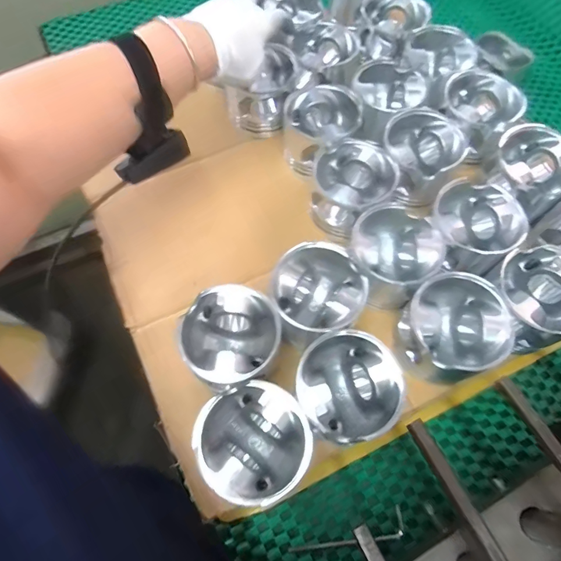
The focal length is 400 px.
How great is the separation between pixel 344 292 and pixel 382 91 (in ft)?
1.03

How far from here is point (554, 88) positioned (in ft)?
2.43

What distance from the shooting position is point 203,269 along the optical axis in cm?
45.0

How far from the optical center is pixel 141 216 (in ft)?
1.59

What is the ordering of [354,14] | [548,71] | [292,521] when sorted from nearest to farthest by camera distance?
[292,521]
[354,14]
[548,71]

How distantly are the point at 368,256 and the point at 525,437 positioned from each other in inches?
11.26

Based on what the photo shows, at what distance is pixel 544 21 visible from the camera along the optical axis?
0.75 metres

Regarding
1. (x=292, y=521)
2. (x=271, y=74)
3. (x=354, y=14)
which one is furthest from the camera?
(x=354, y=14)

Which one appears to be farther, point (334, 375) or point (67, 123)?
point (334, 375)

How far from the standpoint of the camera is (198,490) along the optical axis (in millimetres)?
360

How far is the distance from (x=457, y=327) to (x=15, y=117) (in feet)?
1.33

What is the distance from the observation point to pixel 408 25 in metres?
0.56

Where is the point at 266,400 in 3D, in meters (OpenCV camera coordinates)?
(-0.011, 0.098, 0.328)

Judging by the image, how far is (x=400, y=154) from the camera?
1.450 ft

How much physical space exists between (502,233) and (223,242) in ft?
0.98

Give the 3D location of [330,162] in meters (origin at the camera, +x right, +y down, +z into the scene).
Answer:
(0.058, -0.137, 0.464)

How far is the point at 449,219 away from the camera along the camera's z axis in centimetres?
40.9

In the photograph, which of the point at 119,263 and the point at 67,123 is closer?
the point at 67,123

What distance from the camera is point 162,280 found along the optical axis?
44.9 centimetres

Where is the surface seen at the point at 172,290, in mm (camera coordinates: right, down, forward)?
(-120, 11, 444)

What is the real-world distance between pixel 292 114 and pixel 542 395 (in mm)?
458

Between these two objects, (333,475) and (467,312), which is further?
(333,475)

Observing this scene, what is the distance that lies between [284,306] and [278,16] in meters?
0.31
